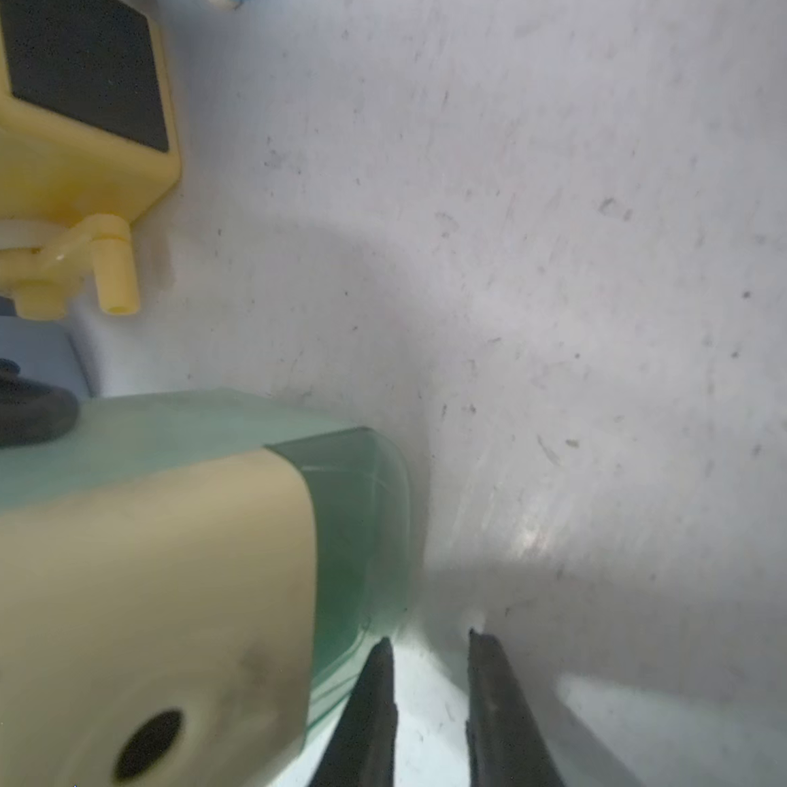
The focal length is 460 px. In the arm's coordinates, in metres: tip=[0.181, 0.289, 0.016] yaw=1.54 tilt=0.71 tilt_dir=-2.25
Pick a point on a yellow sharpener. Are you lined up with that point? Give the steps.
Yellow sharpener: pixel (39, 155)
Spot straight below the gripper: (442, 634)
Error right in the image ≈ -0.101 m
Error up in the image ≈ 0.107 m
Image right, in the arm's axes = (cos(yaw), sin(yaw)) = (cos(1.54), sin(1.54)) = (0.031, 1.000)
Image up, in the arm's axes = (-sin(yaw), cos(yaw)) = (-1.000, 0.031)
Move = error right × image right + error up × image up = -0.101 × (0.031, 1.000) + 0.107 × (-1.000, 0.031) = (-0.110, -0.098) m
Goal = tip + move = (0.181, 0.289) + (-0.110, -0.098) = (0.071, 0.191) m
Length of the move = √((-0.110)² + (-0.098)²) = 0.147 m
Lined up (within 0.02 m)? 0.147 ≥ 0.02, so no
